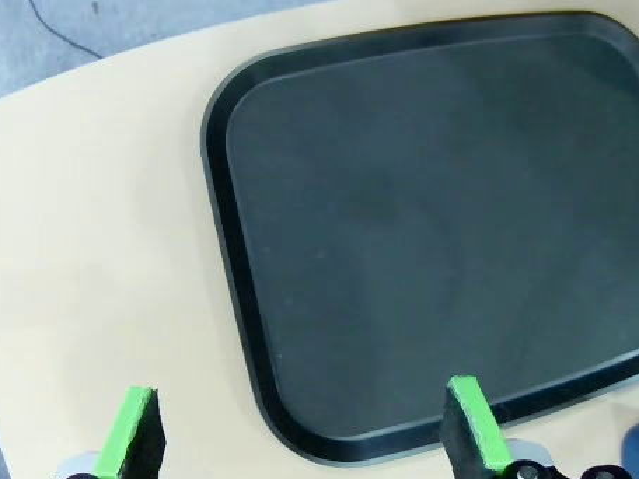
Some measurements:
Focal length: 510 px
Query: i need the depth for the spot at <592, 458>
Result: Looks like 0.31 metres.
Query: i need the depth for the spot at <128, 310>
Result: Looks like 0.31 metres.
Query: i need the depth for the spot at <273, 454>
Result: Looks like 0.31 metres.
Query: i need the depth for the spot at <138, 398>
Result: Looks like 0.12 metres.
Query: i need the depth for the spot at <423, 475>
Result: Looks like 0.31 metres.
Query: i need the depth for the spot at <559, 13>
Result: Looks like 0.32 metres.
